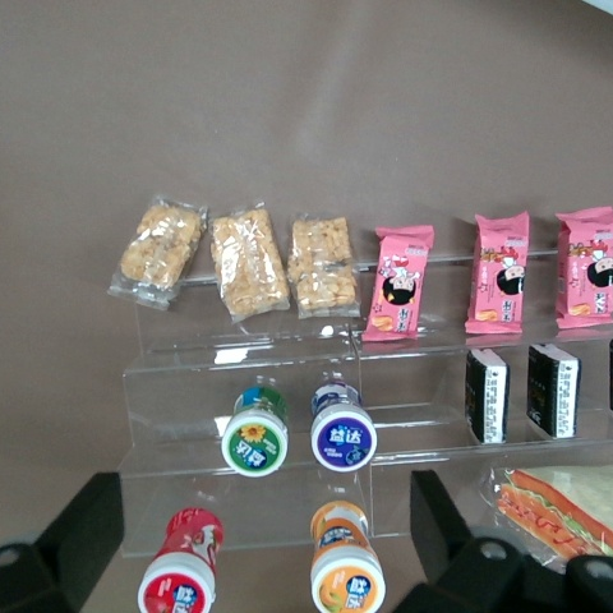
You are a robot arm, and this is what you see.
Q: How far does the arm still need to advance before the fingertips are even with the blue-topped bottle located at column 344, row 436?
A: 25cm
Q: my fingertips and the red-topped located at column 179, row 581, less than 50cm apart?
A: yes
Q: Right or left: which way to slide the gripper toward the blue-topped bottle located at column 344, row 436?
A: right
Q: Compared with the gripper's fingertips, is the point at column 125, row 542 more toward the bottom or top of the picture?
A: bottom
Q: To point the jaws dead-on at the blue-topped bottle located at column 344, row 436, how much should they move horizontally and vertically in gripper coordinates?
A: right: 4cm; down: 9cm
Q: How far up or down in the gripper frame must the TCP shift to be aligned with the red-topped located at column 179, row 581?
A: down: 17cm
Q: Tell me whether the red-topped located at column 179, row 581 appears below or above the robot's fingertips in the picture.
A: below
